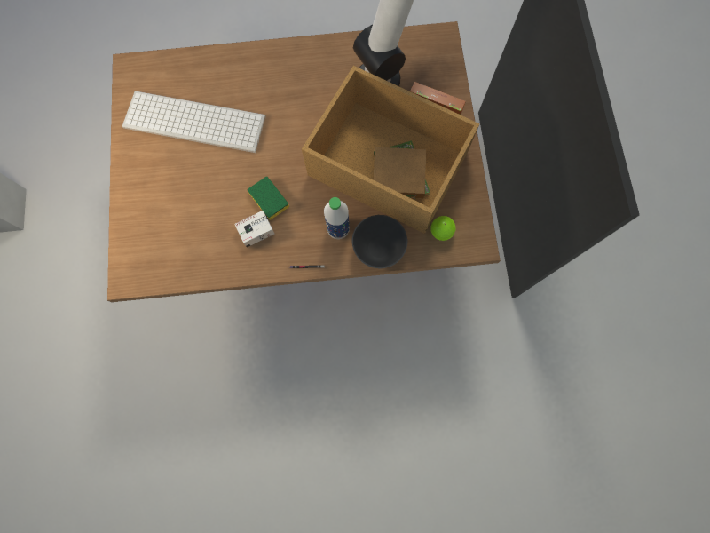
The image puts the point at (375, 74) at a depth of 148 centimetres.
The image puts the point at (161, 89) at a depth of 166 centimetres.
The image puts the sponge at (268, 197) at a depth of 153 centimetres.
The image puts the bottle at (336, 218) at a depth of 137 centimetres.
The image puts the box at (401, 170) at a depth of 153 centimetres.
The image puts the point at (267, 226) at a depth of 149 centimetres.
As the crow flies, the bottle at (336, 218) to the box at (401, 170) is 30 centimetres.
